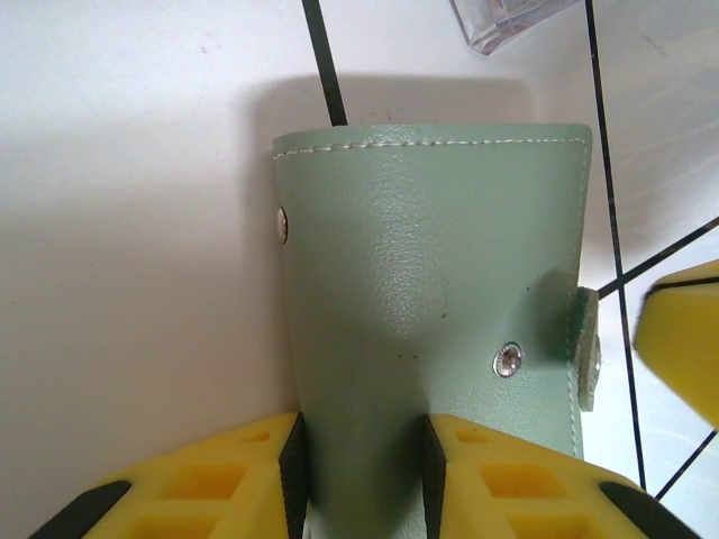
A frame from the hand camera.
the spot at (55, 396) z distance from camera = 7.1 cm
the spot at (258, 289) z distance from camera = 8.8 cm
the spot at (338, 437) z distance from camera = 8.3 cm
